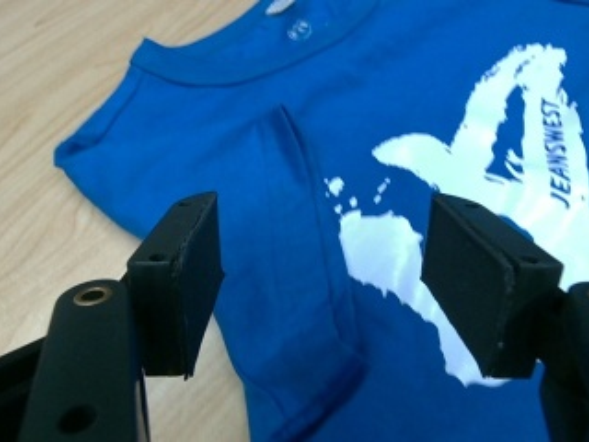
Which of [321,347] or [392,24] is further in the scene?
[392,24]

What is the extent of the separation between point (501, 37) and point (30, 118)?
24.4 centimetres

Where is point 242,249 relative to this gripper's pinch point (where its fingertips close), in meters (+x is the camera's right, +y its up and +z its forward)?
(-0.030, -0.009, 0.049)

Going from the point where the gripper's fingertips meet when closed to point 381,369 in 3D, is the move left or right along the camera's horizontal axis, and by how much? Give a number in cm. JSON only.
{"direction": "right", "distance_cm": 2.1}

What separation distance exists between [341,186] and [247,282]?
5.6cm

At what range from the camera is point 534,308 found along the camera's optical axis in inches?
2.82

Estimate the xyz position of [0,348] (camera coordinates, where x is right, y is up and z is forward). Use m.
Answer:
(-0.116, -0.050, 0.155)

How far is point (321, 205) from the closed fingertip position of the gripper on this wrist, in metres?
0.055

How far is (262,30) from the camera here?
0.214 m

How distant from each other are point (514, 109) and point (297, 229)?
11.1 cm

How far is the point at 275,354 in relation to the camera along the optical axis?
0.143 m

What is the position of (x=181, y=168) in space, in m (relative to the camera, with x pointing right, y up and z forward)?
(-0.051, 0.024, 0.180)

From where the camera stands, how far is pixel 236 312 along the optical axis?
150 mm

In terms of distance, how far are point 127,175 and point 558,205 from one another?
0.181 metres

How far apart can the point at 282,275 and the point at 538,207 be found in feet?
0.340

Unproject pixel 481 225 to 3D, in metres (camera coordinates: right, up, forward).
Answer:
(0.039, -0.001, 0.084)

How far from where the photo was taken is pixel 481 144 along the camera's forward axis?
0.172 meters

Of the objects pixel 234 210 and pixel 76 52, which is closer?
pixel 234 210

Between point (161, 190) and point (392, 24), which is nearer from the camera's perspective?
point (161, 190)

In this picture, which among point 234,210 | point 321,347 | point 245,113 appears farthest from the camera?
point 245,113

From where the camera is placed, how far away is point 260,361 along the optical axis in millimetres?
142

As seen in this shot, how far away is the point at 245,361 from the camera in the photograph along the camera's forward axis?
5.61 inches

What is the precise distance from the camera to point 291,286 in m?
0.153

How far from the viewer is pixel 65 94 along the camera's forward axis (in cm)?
21.2

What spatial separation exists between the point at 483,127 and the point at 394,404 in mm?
120

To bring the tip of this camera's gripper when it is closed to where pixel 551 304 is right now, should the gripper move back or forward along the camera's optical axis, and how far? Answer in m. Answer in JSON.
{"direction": "back", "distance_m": 0.040}

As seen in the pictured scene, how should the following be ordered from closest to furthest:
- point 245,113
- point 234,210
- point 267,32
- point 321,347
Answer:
1. point 321,347
2. point 234,210
3. point 245,113
4. point 267,32
